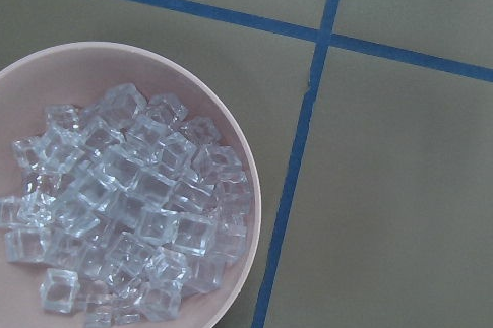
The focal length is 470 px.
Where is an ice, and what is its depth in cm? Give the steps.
Pixel: (59, 288)
Opposite edges: (55, 310), (63, 270)
Size in the image = sqrt((63 - 55)^2 + (310 - 270)^2) = 41 px
Physical size: about 2.9 cm
Depth = focal length * physical size / size in the image = 470 * 2.9 / 41 = 33.2 cm
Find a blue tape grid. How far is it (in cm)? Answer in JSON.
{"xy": [321, 37], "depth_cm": 37.7}
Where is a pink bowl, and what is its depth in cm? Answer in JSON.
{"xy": [72, 72], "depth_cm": 30.8}
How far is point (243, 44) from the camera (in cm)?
37.8
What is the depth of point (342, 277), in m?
0.383
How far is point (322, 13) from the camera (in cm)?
37.7
